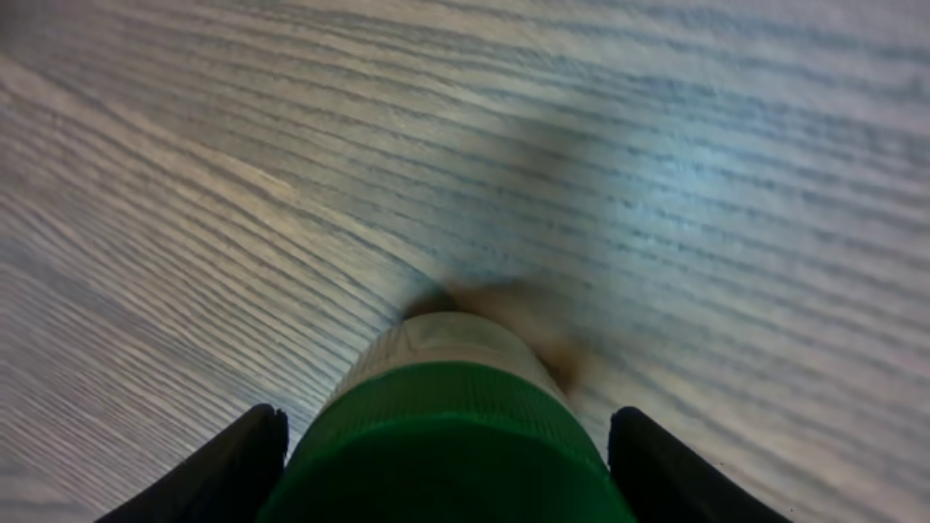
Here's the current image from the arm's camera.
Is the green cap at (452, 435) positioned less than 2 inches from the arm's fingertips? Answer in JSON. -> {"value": true}
